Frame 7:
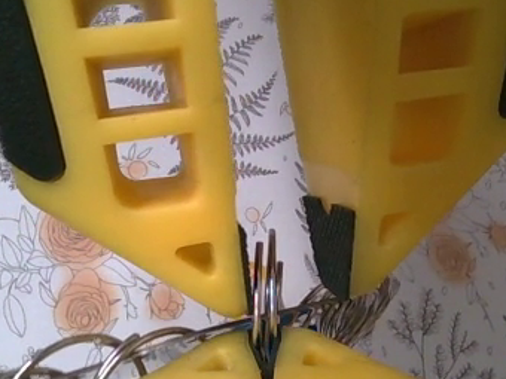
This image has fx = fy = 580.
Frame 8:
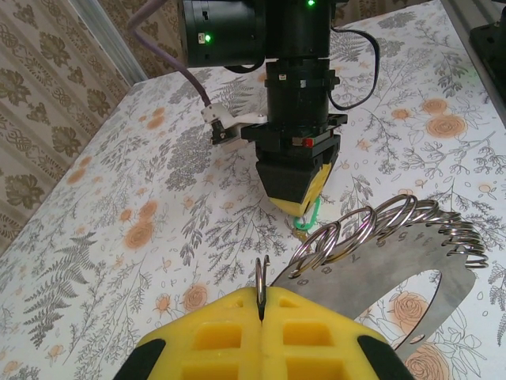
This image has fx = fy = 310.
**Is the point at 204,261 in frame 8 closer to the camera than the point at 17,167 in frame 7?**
nope

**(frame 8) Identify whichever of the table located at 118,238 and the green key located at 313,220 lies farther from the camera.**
the table

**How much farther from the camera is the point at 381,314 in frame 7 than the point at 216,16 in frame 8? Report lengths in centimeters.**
8.7 centimeters

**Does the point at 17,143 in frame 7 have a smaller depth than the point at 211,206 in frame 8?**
yep

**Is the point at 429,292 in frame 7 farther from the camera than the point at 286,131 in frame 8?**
yep

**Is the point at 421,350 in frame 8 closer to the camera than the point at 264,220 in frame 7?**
yep

